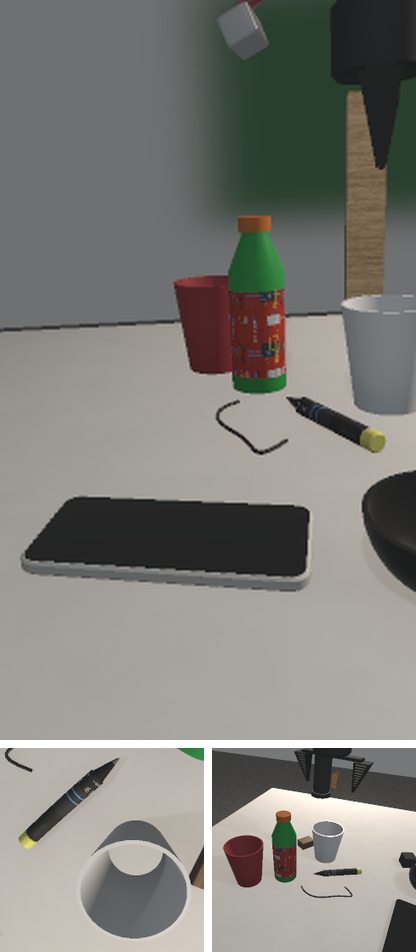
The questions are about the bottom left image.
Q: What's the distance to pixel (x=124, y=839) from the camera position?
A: Roughly 22.1 cm.
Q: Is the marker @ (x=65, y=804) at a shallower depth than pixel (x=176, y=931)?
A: Yes.
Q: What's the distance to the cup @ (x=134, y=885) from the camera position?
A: Roughly 30.7 cm.
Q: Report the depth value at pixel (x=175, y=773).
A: Roughly 28.6 cm.
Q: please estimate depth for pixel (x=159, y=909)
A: Roughly 26.4 cm.
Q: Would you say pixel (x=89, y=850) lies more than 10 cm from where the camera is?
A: Yes.
